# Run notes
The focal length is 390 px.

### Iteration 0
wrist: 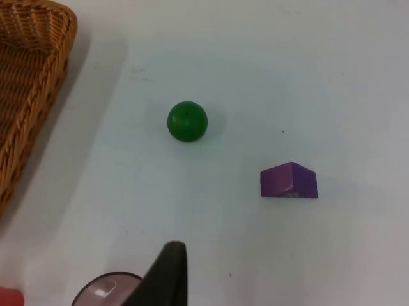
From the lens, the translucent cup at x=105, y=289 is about 29.7 centimeters away.
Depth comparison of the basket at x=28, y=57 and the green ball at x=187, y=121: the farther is the basket.

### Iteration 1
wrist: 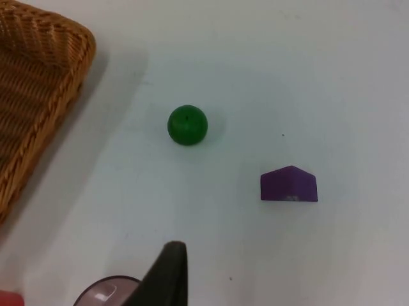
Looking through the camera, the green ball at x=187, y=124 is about 41.6 centimeters away.
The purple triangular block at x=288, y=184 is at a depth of 38.8 centimeters.
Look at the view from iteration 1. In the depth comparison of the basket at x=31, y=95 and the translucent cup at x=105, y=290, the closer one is the translucent cup.
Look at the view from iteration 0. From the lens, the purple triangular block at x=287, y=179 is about 38.9 centimeters away.

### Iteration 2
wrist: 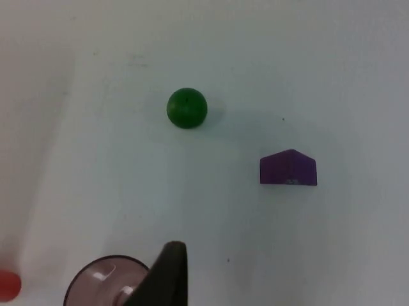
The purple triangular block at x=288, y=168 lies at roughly 38.6 centimeters from the camera.
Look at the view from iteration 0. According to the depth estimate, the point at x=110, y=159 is 43.7 centimeters from the camera.

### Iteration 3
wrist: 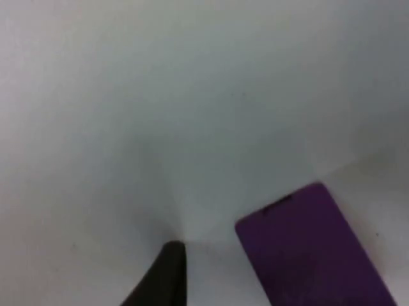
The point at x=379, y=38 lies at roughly 10.4 centimeters from the camera.
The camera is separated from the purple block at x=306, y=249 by 11.0 centimeters.
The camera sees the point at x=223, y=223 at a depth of 12.6 centimeters.
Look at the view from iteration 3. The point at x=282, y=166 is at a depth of 11.9 centimeters.
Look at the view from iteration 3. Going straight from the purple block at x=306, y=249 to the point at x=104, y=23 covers 8.0 centimeters.
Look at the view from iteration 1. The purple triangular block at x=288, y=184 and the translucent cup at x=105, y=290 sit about 19.8 centimeters from each other.
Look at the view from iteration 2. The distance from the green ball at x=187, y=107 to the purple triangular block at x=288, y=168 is 12.3 centimeters.
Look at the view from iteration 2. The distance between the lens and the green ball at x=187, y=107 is 41.0 centimeters.
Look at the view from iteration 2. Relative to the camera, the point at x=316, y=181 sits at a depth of 41.0 centimeters.
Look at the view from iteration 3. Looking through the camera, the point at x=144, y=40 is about 9.7 centimeters away.
